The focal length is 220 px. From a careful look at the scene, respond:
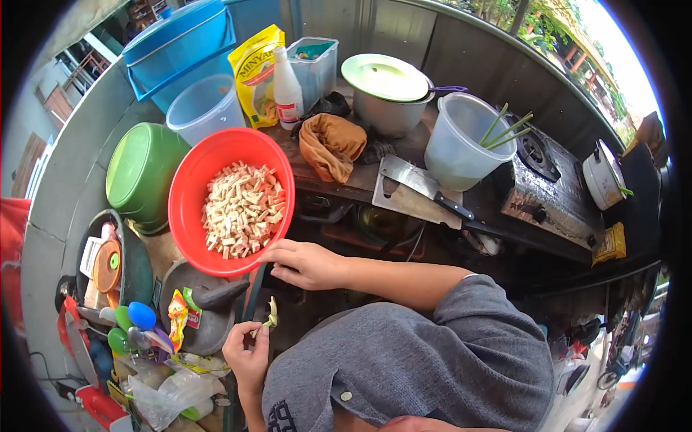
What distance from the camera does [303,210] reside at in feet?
3.430

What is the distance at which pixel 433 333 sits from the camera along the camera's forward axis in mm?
206

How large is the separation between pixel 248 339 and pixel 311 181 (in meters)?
0.375

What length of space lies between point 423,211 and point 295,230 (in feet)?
2.870

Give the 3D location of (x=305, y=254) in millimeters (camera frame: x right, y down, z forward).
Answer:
(-45, 49, 316)

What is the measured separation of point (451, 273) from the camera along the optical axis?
0.999 feet

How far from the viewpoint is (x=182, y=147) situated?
517 millimetres

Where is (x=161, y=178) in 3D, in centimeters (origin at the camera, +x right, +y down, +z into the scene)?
(-46.9, -11.2, 44.9)

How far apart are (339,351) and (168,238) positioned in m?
0.594

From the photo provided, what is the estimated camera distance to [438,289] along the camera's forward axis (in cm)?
29.2

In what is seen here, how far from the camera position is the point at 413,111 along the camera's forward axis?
0.525 m

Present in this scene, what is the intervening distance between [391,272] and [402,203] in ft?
0.787

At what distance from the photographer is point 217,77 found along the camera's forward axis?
18.78 inches

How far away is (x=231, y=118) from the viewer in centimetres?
45.9

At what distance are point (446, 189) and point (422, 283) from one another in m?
0.316

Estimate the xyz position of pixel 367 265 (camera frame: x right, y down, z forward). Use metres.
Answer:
(0.046, 0.068, 0.331)

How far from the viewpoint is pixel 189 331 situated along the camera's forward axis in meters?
0.411

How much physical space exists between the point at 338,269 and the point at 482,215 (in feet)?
1.470
